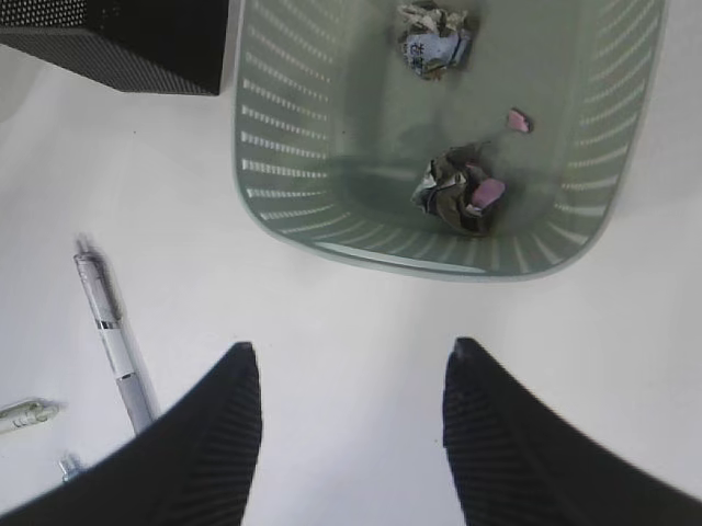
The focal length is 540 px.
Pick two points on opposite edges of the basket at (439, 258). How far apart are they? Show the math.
True span ≈ 15.1 cm
Edges: (234, 139), (634, 139)
Span in pixels = 634 - 234 = 400 px
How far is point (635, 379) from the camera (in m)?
0.27
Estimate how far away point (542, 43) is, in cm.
27.5
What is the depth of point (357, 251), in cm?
21.6
